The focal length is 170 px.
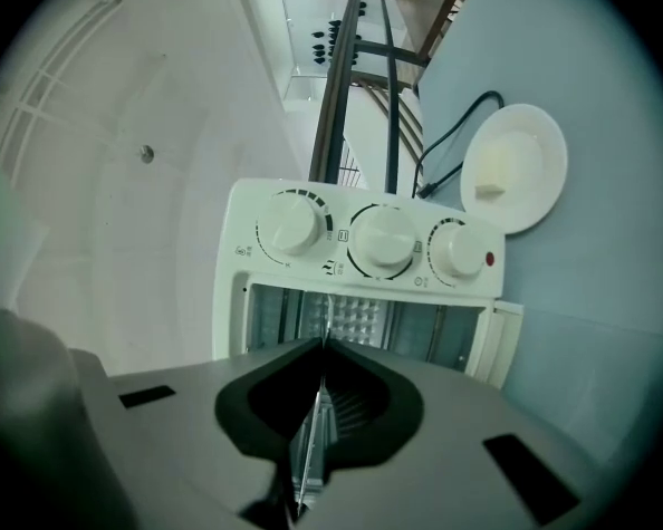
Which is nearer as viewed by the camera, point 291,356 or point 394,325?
point 291,356

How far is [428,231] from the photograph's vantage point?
0.116 m

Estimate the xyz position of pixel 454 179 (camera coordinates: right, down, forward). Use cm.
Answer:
(20.1, -13.8, 21.9)

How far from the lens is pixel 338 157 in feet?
1.377

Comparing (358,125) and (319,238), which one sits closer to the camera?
(319,238)

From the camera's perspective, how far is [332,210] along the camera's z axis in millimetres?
113

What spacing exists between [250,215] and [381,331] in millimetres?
350

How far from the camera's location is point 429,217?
0.117 meters

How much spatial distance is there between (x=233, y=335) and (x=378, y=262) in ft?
0.389

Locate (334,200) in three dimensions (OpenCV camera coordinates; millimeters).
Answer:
(2, -46, 114)

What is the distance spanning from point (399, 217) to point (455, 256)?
0.049m

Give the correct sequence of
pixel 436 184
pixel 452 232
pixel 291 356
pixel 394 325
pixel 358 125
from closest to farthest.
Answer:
pixel 291 356
pixel 452 232
pixel 436 184
pixel 394 325
pixel 358 125

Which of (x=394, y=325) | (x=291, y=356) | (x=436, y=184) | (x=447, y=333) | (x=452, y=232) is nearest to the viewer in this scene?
(x=291, y=356)

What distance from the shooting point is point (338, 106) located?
0.393 metres

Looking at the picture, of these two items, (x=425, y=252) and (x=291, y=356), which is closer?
(x=291, y=356)

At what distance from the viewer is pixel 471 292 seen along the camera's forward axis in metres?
0.117

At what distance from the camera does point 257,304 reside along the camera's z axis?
0.416ft

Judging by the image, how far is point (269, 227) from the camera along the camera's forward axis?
102mm

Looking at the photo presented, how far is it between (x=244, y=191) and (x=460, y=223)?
17.2 centimetres

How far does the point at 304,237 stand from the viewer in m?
0.099

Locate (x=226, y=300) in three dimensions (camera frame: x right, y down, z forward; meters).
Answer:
(-0.078, 0.027, 0.111)

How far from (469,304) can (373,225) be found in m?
0.112

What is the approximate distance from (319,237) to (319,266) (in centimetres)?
2.0
